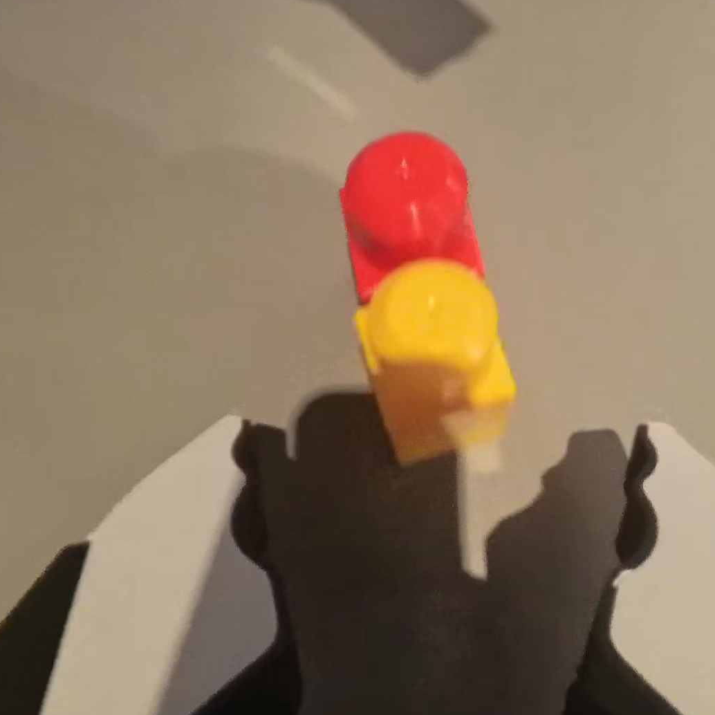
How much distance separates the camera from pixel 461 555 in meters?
0.146

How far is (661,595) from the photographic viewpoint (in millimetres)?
68

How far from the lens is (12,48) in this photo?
24.1cm

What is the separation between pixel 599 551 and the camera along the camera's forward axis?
0.461 feet

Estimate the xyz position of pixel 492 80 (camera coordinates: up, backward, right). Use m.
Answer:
(0.092, -0.209, 0.049)

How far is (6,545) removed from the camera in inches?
6.58

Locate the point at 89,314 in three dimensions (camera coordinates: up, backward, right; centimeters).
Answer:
(0.9, -19.4, -8.0)

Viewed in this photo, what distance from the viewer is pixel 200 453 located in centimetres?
11.2

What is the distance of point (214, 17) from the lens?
9.26 inches

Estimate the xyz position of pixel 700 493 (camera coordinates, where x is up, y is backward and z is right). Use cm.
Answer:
(-2.4, -8.8, 6.1)

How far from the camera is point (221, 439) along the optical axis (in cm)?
11.6

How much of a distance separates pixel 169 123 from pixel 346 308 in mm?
93

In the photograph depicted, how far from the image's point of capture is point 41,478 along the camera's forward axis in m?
0.174
